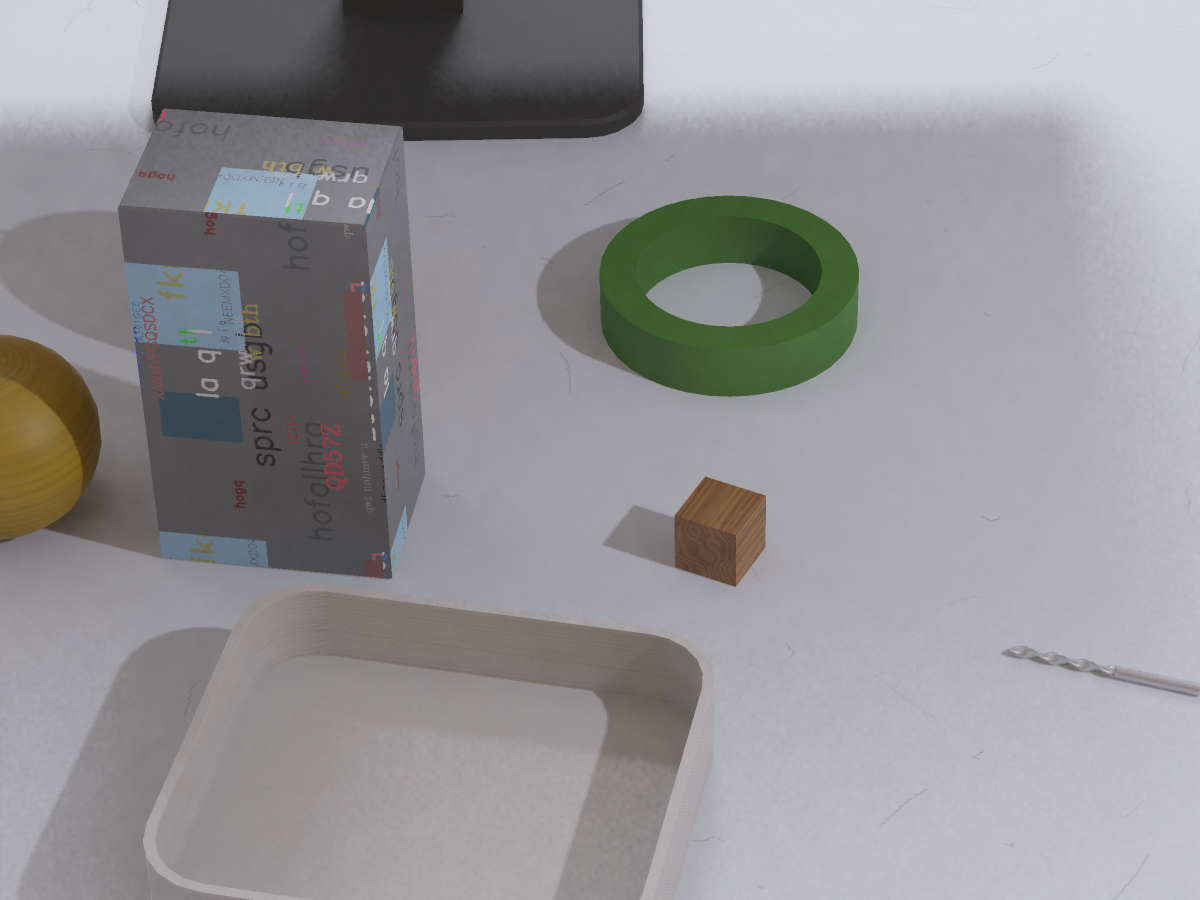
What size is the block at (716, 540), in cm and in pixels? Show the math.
Actual size ≈ 3.6 cm
Edges: (705, 576), (733, 486)
Size in the image = sqrt((733 - 705)^2 + (576 - 486)^2) = 94 px
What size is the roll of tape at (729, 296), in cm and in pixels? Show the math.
Actual size ≈ 10.4 cm
Edges: (600, 296), (857, 296)
Size in the image = 857 - 600 = 257 px
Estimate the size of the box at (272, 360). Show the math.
Actual size ≈ 17.6 cm
Edges: (256, 115), (286, 568)
Size in the image = sqrt((286 - 256)^2 + (568 - 115)^2) = 454 px
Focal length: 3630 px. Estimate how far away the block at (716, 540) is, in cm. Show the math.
Depth = focal length * actual size / size in the image = 3630 * 3.6 / 94 = 139.0 cm
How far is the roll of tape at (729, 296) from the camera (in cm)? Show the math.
Depth = focal length * actual size / size in the image = 3630 * 10.4 / 257 = 146.9 cm
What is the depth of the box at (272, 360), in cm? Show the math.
Depth = focal length * actual size / size in the image = 3630 * 17.6 / 454 = 140.7 cm
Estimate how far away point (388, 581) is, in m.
1.38
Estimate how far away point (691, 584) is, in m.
1.37
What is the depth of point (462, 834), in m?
1.27
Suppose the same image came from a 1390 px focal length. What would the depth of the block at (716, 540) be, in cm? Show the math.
Depth = focal length * actual size / size in the image = 1390 * 3.6 / 94 = 53.2 cm
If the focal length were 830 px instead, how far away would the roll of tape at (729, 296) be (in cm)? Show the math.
Depth = focal length * actual size / size in the image = 830 * 10.4 / 257 = 33.6 cm
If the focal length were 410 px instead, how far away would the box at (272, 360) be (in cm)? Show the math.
Depth = focal length * actual size / size in the image = 410 * 17.6 / 454 = 15.9 cm
